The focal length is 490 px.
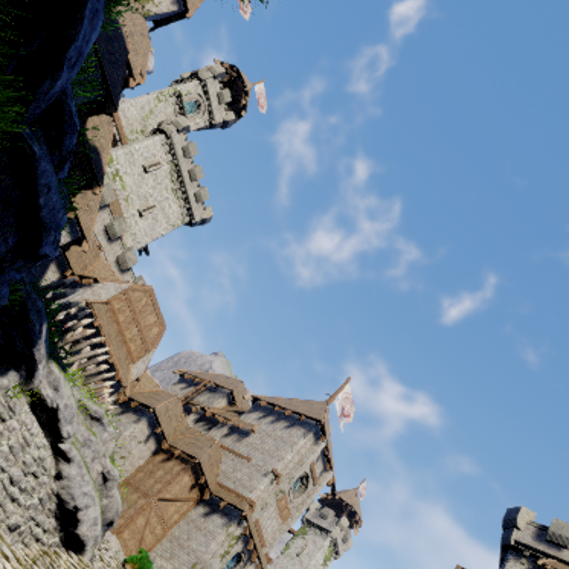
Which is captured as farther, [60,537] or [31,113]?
[60,537]

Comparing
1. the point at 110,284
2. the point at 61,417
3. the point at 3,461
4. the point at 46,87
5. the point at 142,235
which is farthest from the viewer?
the point at 142,235

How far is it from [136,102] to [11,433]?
151 ft

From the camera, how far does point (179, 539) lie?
91.0 feet

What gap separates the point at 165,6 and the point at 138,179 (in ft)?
62.6

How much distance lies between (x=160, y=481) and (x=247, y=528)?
6.25 metres

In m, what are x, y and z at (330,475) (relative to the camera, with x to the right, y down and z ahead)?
(3.33, 14.67, 36.49)

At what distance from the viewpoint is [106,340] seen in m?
26.1

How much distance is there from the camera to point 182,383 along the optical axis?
42.7 m

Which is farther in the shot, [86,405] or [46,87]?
[86,405]

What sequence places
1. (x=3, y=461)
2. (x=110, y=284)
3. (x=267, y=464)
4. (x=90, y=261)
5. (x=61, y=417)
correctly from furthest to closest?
1. (x=267, y=464)
2. (x=90, y=261)
3. (x=110, y=284)
4. (x=61, y=417)
5. (x=3, y=461)

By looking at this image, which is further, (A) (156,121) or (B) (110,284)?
(A) (156,121)

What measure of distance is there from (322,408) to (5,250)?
108ft

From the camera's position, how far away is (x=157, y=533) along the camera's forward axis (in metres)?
27.4

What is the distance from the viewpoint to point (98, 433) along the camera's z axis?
58.7 ft

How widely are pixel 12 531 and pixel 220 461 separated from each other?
1938 centimetres

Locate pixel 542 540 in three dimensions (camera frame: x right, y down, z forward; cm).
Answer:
(1719, 1748, 3354)

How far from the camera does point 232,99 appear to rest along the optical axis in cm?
6924

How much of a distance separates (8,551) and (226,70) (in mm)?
64368

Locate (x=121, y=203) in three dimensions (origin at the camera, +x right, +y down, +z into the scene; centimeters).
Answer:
(-1692, -807, 4940)

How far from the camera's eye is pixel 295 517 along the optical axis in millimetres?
33271

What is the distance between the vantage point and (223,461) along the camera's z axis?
33198 mm

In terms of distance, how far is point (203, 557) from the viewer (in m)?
26.5
